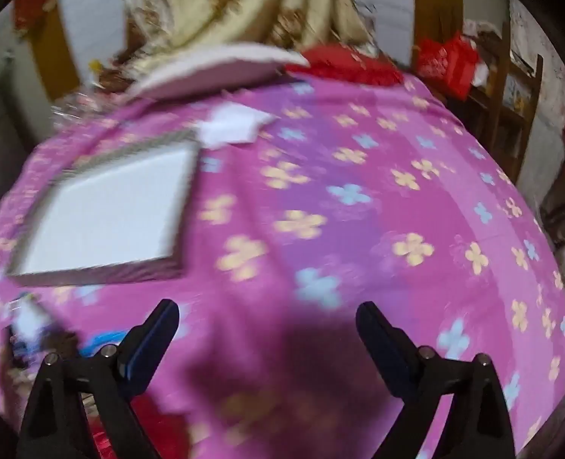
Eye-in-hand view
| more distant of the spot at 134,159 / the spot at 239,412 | the spot at 134,159 |
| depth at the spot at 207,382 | 13 cm |
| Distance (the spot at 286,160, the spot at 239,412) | 27 cm |
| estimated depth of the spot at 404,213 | 23 cm |
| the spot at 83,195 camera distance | 27 cm |
